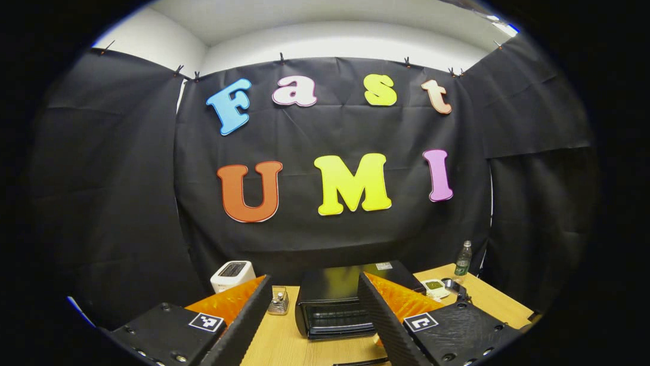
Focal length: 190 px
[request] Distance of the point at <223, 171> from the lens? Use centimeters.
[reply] 75.0 centimeters
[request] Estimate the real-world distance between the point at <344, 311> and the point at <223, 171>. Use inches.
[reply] 30.3 inches
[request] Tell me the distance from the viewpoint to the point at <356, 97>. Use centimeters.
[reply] 85.3 centimeters
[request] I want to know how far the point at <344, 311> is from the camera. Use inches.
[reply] 17.1 inches
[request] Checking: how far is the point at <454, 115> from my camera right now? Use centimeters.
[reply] 84.2 centimeters
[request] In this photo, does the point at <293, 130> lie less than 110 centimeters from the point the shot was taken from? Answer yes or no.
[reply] Yes
